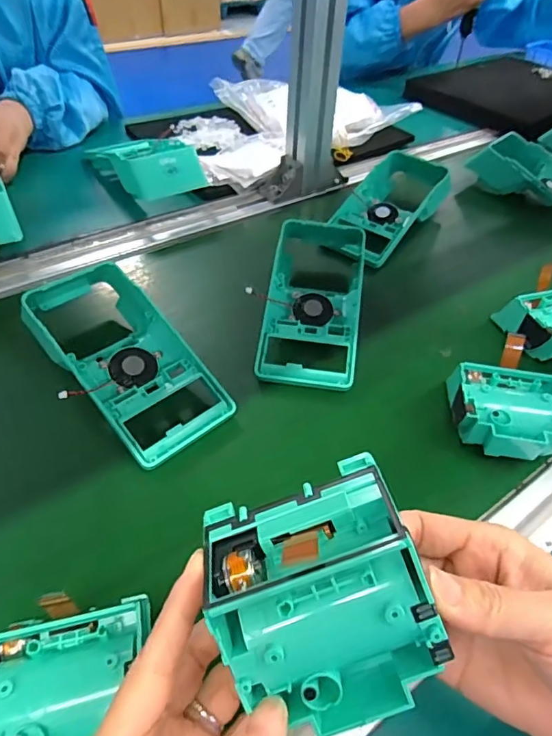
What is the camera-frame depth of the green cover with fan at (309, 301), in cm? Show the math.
Edges: (323, 222), (302, 386)
True span parallel to the image plane ≈ 14.9 cm
Span in the image = √((323 - 302)² + (386 - 222)²) = 165 px
Focal length ≈ 490 px
Depth = focal length × true span / span in the image = 490 × 14.9 / 165 = 44.2 cm
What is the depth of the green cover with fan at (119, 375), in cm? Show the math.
Edges: (53, 281), (192, 444)
True span parallel to the image plane ≈ 16.5 cm
Span in the image = √((192 - 53)² + (444 - 281)²) = 214 px
Depth = focal length × true span / span in the image = 490 × 16.5 / 214 = 37.8 cm
